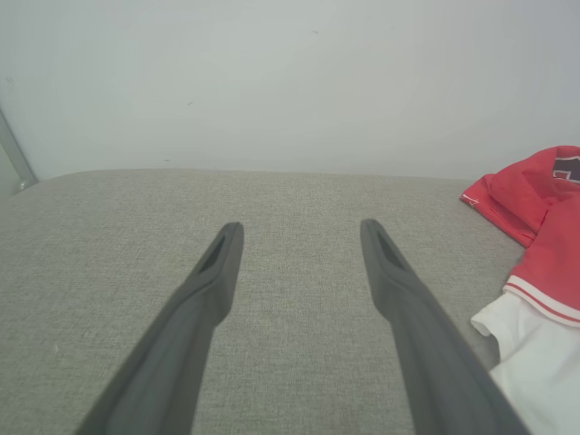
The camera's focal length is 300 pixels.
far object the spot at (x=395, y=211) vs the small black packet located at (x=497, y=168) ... Not in this picture
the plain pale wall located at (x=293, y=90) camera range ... 19.3 inches
